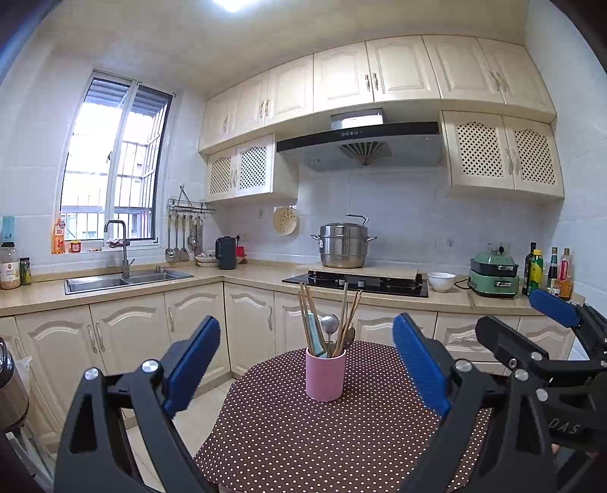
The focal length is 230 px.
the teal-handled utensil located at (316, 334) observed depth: 46 centimetres
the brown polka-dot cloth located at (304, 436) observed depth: 30 centimetres
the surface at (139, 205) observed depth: 143 centimetres
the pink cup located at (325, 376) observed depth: 41 centimetres
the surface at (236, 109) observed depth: 148 centimetres
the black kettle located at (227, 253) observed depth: 159 centimetres
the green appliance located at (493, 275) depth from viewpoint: 79 centimetres
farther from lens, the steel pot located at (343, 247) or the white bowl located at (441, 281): The steel pot
